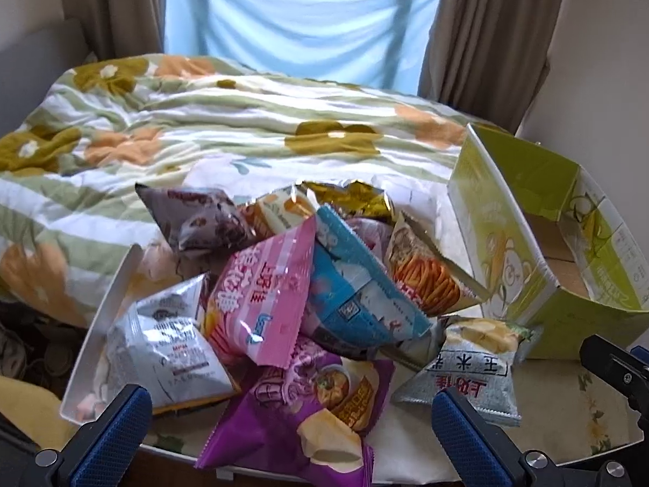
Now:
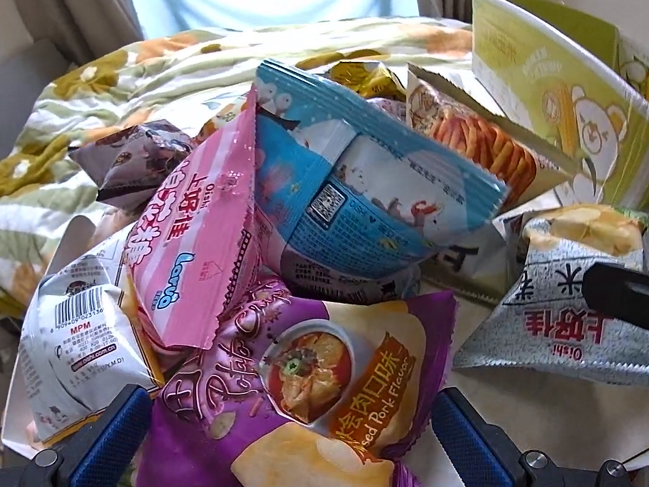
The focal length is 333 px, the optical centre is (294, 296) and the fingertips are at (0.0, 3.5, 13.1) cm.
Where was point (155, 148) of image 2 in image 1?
[223, 220]
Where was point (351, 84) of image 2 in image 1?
[361, 201]
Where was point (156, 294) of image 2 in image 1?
[247, 335]
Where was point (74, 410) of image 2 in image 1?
[160, 400]
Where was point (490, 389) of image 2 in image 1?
[410, 416]
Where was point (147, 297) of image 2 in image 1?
[241, 336]
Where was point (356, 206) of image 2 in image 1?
[364, 315]
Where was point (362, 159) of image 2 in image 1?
[371, 293]
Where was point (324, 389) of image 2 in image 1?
[336, 397]
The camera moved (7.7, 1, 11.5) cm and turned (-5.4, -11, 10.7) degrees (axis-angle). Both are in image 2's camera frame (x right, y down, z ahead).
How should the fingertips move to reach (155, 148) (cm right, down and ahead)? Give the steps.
Same point in image 1: (223, 220)
Lens distortion: too large to triangulate
Depth by eye ~ 21.0 cm
Right of the camera ~ -10.1 cm
Down from the camera ~ -10.8 cm
From the fingertips = (right, down, depth) - fingertips = (-10.1, -10.8, 21.0) - (0.0, 3.5, 13.1) = (-10.1, -14.3, 7.9) cm
If I closed now, would that point be between the fingertips? no
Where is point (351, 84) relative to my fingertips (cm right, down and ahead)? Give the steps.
Same point in image 1: (361, 201)
Lens distortion: too large to triangulate
Depth by eye ~ 22.7 cm
Right of the camera ~ 4.7 cm
Down from the camera ~ -17.2 cm
From the fingertips = (right, down, depth) - fingertips = (4.7, -17.2, 22.7) - (0.0, 3.5, 13.1) = (4.7, -20.7, 9.6) cm
If I closed now, would that point be between the fingertips? no
